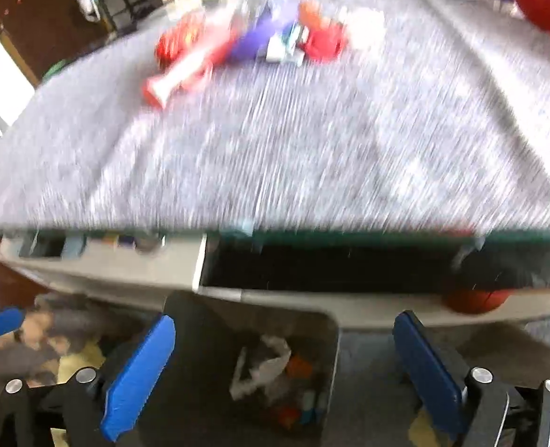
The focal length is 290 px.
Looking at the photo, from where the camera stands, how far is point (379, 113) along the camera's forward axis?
166 mm

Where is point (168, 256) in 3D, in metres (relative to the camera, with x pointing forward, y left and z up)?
(0.341, 0.132, -0.040)

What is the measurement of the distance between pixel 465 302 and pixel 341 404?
0.255m

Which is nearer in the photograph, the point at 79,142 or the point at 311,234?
the point at 311,234

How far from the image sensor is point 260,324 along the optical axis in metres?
0.274

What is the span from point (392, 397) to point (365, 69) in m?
0.457

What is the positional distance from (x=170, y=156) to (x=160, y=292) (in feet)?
0.791

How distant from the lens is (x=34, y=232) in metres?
0.195

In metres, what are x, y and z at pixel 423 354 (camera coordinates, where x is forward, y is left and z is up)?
(0.078, -0.048, -0.042)

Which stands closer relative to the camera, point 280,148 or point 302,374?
point 280,148

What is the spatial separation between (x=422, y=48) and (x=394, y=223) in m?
0.194

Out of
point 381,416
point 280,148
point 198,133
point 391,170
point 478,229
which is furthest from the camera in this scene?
point 381,416

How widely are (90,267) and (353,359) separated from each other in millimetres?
437

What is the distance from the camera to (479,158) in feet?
0.443

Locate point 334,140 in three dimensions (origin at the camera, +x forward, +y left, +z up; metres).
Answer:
(0.161, -0.034, 0.048)

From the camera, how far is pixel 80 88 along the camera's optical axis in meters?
0.331

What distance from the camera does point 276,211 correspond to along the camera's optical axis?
0.143m

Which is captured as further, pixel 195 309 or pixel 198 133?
pixel 195 309

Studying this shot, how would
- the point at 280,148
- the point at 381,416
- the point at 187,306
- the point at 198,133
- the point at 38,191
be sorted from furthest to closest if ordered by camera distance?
the point at 381,416 → the point at 187,306 → the point at 38,191 → the point at 198,133 → the point at 280,148

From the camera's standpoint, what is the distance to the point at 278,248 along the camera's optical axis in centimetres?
32.9

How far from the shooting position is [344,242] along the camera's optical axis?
0.137m

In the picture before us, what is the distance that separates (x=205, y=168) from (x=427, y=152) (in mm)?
130

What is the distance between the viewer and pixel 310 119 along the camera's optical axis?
17.4 cm
